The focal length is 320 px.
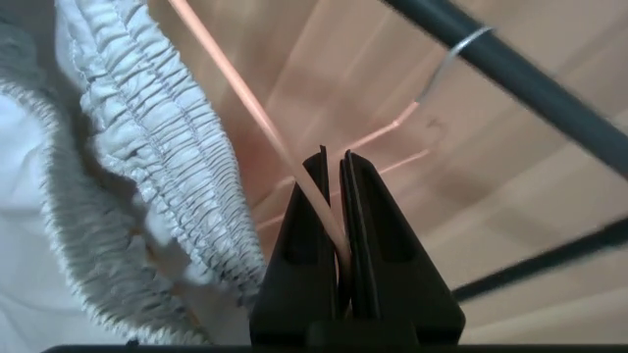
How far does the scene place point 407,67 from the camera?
500 millimetres

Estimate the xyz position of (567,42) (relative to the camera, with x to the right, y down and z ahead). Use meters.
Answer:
(0.339, -0.179, 0.417)

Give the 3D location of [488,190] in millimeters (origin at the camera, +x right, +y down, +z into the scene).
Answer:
(362, 28, 650)

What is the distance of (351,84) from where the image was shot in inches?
21.70

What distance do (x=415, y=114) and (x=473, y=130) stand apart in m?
0.11

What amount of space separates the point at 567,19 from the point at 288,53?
38.6cm

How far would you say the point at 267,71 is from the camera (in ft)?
1.88

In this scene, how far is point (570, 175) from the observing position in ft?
1.84

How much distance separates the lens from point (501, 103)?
503 millimetres

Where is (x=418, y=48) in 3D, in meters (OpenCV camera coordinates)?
(0.159, -0.193, 0.474)

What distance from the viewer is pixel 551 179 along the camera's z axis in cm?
58.3

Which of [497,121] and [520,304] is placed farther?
[520,304]

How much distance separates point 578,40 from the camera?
412 mm

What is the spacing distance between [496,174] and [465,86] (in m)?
0.21

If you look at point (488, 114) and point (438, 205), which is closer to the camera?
point (488, 114)

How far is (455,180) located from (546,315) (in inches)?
16.24

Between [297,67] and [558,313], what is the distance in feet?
2.58

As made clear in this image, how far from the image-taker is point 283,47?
1.731ft

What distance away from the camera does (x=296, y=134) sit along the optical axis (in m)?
0.69

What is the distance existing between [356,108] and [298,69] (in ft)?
0.42
